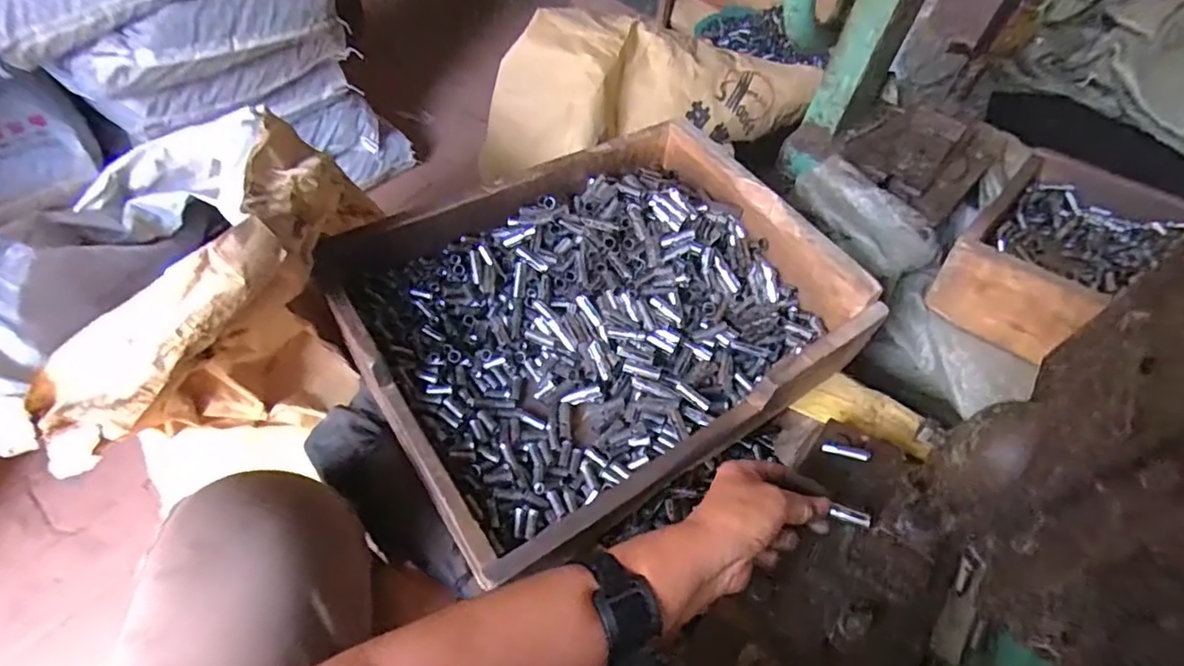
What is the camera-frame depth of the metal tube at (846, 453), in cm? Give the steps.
Edges: (820, 445), (871, 457)
Actual size across the view ≈ 4.8 cm
Size in pixels = √((871 - 820)² + (457 - 445)²) = 52 px
Focal length ≈ 590 px
Distance from the camera = focal length × actual size / size in pixels = 590 × 4.8 / 52 = 54.5 cm
